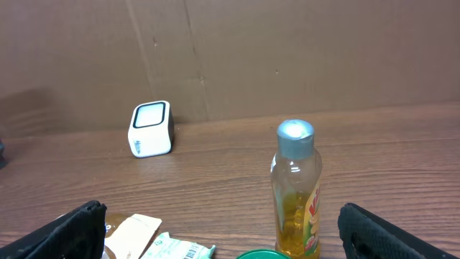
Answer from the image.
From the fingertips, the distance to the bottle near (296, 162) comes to 11.8 centimetres.
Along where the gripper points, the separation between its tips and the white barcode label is 11.6 centimetres.
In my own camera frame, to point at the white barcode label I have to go down.
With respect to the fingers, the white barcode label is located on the left.
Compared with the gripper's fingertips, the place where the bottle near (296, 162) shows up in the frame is higher.
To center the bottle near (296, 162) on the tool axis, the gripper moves 5.8 centimetres right and 3.7 centimetres down.
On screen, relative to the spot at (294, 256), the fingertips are higher.
